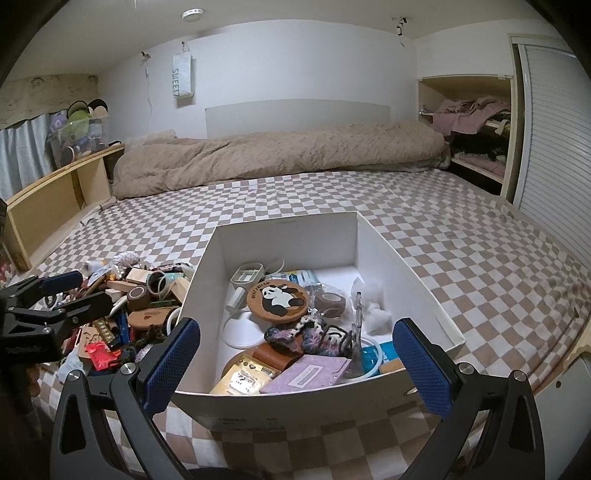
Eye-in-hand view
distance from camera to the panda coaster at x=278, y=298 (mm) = 341
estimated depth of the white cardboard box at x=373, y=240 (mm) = 348
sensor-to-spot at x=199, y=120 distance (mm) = 1106
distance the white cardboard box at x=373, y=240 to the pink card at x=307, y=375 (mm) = 226
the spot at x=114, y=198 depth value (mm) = 900
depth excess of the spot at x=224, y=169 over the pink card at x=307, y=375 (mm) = 795
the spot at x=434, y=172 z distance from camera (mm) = 1011
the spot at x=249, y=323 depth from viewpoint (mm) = 338
